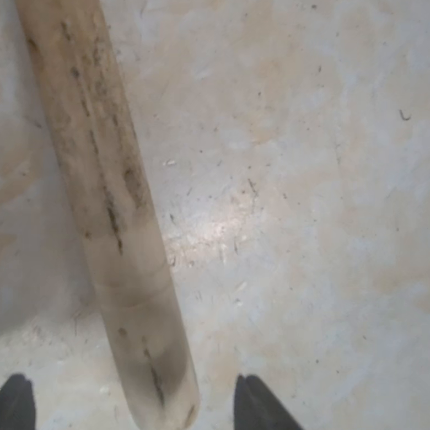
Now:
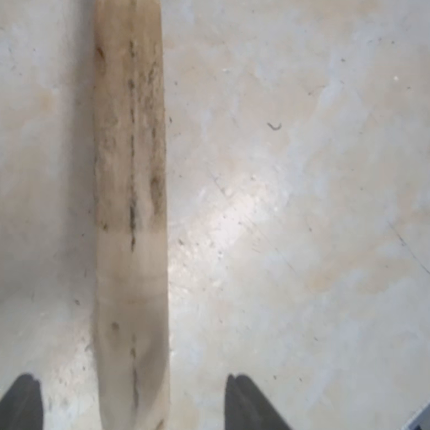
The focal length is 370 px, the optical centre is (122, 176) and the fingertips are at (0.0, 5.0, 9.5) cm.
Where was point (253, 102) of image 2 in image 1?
[395, 83]
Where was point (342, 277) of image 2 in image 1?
[407, 286]
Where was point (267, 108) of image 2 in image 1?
[404, 95]
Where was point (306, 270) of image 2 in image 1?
[379, 267]
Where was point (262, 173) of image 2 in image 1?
[378, 157]
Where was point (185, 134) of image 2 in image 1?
[327, 89]
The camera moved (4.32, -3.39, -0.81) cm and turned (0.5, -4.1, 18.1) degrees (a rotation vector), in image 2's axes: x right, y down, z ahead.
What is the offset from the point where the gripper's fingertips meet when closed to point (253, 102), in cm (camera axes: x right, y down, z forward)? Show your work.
Match in image 1: (395, 83)
Lens distortion: small
With the camera's turn undone = (395, 83) rotated by (-0.5, 4.1, -18.1) degrees = (392, -7)
Disparity in x = 392 - 253 = 139 px
Pixels from centre = 392 - 122 = 270 px
Depth = (focal length * move right - pixels from centre * move ahead) / disparity = (370 * 4.32 - 270 * (-0.81)) / 139 = (1598.4 - (-218.7)) / 139 = 1817.1 / 139 = 13.1 cm
Right of the camera = (x - centre x) * depth / focal length = (253 - 122) * 13.1 / 370 = 4.6 cm
Down from the camera = (y - centre y) * depth / focal length = (102 - 176) * 13.1 / 370 = -2.6 cm
Offset = (right, down, depth) - fingertips = (4.6, -2.6, 13.1) - (0.0, 5.0, 9.5) = (4.6, -7.6, 3.6) cm
Would closing now pinch that exact spot? no
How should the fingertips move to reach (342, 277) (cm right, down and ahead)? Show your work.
Match in image 1: (407, 286)
Lens distortion: small
With the camera's turn undone = (407, 286) rotated by (-0.5, 4.1, -18.1) degrees = (475, 192)
Disparity in x = 475 - 342 = 133 px
Pixels from centre = 475 - 122 = 353 px
Depth = (focal length * move right - pixels from centre * move ahead) / disparity = (370 * 4.32 - 353 * (-0.81)) / 133 = (1598.4 - (-285.93)) / 133 = 1884.33 / 133 = 14.2 cm
Right of the camera: about 8.4 cm
Down from the camera: about 3.6 cm
Offset = (right, down, depth) - fingertips = (8.4, 3.6, 14.2) - (0.0, 5.0, 9.5) = (8.4, -1.4, 4.7) cm
Would closing now pinch that exact spot? no
